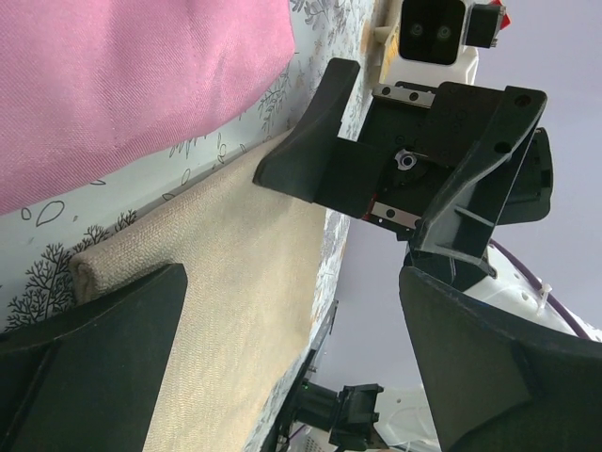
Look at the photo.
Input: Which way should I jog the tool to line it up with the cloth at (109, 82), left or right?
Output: Left
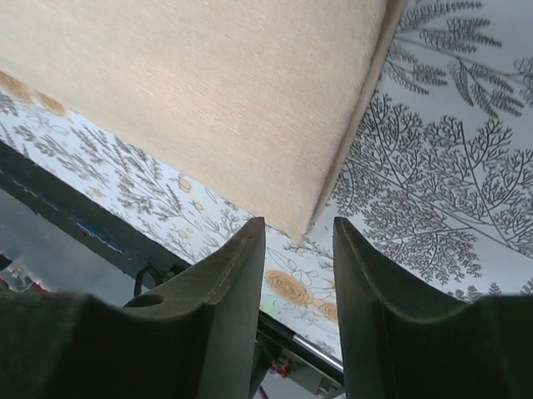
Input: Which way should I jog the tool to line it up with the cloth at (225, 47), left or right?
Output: Left
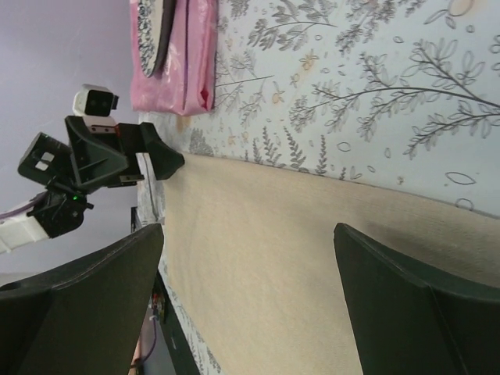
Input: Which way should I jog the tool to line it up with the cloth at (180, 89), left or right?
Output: Left
